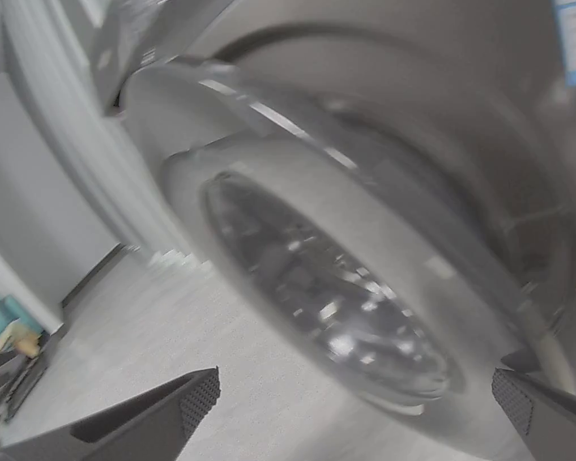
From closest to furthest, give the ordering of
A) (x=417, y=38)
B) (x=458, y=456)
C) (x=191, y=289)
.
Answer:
(x=417, y=38) < (x=458, y=456) < (x=191, y=289)

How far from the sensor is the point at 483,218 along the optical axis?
6.76 inches

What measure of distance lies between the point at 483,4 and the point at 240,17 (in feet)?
0.507

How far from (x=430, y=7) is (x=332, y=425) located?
2.541ft

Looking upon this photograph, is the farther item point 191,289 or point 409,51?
point 191,289

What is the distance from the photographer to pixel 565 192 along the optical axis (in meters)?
0.121

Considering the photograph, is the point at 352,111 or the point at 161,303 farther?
the point at 161,303

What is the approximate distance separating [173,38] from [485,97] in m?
0.247

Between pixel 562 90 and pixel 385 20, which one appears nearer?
pixel 562 90

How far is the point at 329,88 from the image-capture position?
18.4 cm

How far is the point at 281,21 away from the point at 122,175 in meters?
1.702

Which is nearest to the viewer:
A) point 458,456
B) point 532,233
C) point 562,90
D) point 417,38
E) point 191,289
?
point 562,90

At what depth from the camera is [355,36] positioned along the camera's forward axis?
14.6 centimetres

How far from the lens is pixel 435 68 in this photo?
131 millimetres

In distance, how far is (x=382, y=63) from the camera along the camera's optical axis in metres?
0.150

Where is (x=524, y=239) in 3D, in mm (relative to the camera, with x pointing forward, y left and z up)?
(162, -161, -7)

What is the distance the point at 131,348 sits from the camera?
60.61 inches

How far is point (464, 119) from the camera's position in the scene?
14.1 centimetres

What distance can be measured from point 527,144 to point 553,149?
1.5 cm

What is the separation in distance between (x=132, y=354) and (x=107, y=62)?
1576 mm

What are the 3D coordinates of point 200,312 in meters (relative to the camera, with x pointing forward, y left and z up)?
(1.431, 0.436, -0.398)

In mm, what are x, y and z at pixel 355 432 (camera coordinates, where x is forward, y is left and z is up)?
(579, -134, -463)

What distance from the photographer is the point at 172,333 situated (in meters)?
1.418
